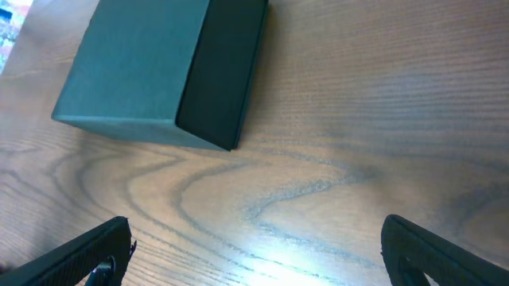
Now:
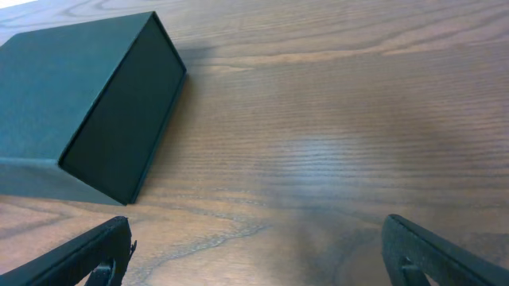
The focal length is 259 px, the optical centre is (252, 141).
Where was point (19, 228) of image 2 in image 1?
[149, 168]
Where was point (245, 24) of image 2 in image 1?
out of view
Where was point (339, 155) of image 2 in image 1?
[472, 91]
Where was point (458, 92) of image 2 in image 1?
out of view
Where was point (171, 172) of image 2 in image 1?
[267, 118]
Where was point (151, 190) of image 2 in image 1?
[250, 136]
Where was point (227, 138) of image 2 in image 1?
[323, 78]
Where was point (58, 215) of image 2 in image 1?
[175, 158]
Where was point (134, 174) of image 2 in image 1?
[233, 122]
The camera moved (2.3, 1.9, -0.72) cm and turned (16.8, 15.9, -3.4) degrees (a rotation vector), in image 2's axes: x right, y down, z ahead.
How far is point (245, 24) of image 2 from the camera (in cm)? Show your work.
Same point in image 1: out of view, so can't triangulate
Estimated depth ≈ 35.8 cm
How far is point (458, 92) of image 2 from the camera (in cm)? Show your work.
Same point in image 1: out of view, so can't triangulate
Estimated depth ≈ 22.2 cm
